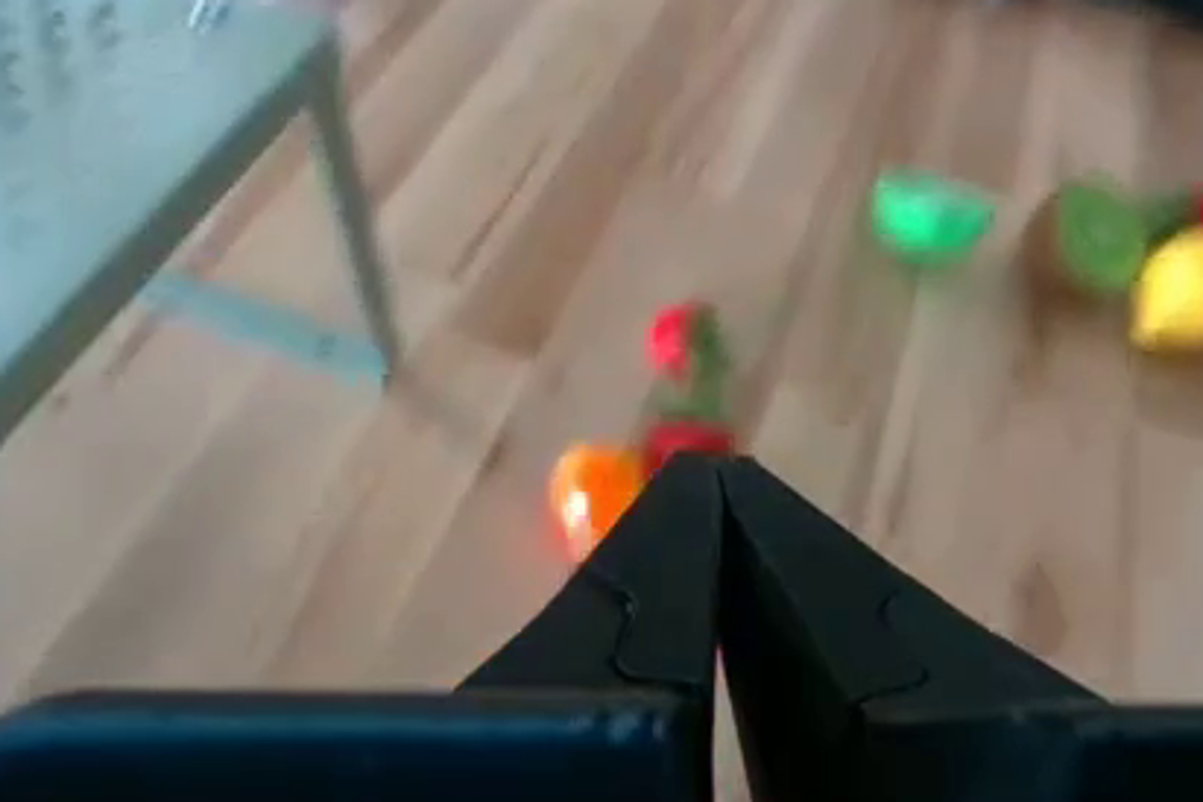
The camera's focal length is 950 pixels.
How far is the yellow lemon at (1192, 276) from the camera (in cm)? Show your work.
True size ≈ 4.9 cm
Edge pixels: (1192, 229), (1192, 349)
Size in pixels = 349 − 229 = 120 px
Distance = focal length × true size ÷ size in pixels = 950 × 4.9 ÷ 120 = 38.8 cm
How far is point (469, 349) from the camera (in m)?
0.362
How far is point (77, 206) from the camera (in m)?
0.191
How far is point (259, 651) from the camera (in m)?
0.287
